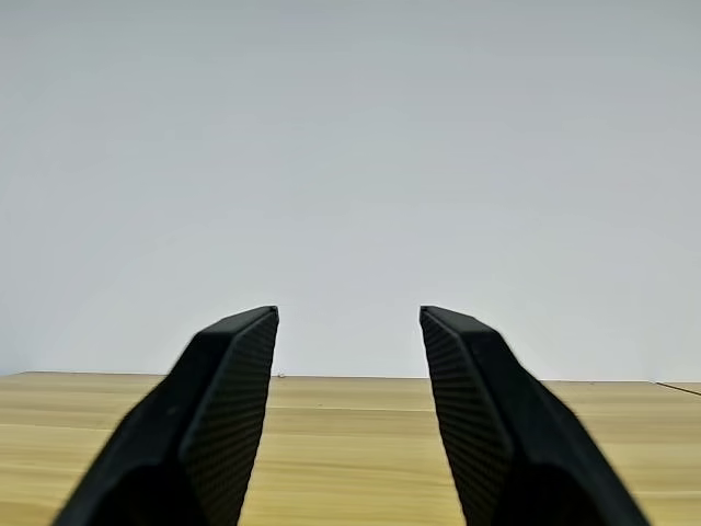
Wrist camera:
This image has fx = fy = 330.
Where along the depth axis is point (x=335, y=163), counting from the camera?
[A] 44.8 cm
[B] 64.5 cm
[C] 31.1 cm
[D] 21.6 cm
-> [B] 64.5 cm
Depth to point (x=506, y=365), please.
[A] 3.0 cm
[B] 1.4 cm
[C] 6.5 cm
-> [C] 6.5 cm
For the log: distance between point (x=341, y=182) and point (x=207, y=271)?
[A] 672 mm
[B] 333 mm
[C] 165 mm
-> [B] 333 mm
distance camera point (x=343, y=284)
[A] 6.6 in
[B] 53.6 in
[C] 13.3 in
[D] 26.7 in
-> [D] 26.7 in
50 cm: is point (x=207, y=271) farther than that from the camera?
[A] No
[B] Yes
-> [B] Yes
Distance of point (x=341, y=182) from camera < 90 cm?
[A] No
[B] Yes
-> [B] Yes
